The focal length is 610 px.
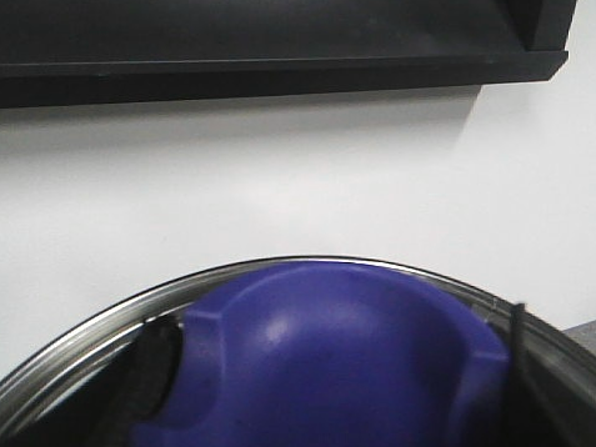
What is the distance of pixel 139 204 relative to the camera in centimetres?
39.8

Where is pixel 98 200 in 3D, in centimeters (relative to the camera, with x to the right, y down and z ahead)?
(-12.2, -1.5, 38.6)

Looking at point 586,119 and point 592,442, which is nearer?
point 592,442

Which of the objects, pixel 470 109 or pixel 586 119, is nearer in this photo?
pixel 470 109

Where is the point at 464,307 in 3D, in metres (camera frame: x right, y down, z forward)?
(0.033, 0.017, 0.122)

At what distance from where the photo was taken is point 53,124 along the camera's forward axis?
1.177 feet

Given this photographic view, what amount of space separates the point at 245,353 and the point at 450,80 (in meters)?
0.33

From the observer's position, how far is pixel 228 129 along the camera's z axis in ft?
1.33

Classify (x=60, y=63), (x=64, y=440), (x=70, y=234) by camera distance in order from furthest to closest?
(x=70, y=234), (x=60, y=63), (x=64, y=440)

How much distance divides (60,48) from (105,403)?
0.834ft

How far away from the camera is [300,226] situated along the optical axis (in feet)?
1.51

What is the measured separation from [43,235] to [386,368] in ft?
1.02

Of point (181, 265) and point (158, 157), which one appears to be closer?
point (158, 157)

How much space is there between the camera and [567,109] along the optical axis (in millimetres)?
533

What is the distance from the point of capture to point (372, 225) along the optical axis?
1.609 feet

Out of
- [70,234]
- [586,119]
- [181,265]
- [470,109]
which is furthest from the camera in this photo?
[586,119]

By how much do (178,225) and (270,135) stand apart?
0.285 feet

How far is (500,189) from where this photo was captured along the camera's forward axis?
1.765 ft

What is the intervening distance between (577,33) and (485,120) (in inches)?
4.23

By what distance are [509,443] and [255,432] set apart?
4.3cm

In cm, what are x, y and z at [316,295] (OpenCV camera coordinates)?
(0.4, 1.4, 12.5)

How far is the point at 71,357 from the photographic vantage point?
16.1 centimetres

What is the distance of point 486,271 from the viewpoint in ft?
1.88
